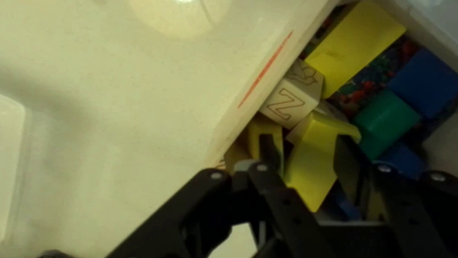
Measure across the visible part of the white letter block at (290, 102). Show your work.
Actual span: about 3.9 cm
Edge pixels: (276, 122), (315, 70)
Span in the image = sqrt((315 - 276)^2 + (122 - 70)^2) = 65 px
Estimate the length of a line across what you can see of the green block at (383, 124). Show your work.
Actual span: about 2.7 cm
Edge pixels: (367, 105), (397, 140)
Span in the image = sqrt((397 - 367)^2 + (140 - 105)^2) = 46 px
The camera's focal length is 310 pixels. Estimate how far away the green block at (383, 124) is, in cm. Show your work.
Depth = focal length * actual span / span in the image = 310 * 2.7 / 46 = 18.2 cm
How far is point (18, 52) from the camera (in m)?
0.21
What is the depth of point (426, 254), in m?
0.07
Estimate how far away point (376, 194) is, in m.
0.11
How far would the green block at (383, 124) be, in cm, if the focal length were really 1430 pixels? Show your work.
Depth = focal length * actual span / span in the image = 1430 * 2.7 / 46 = 83.9 cm
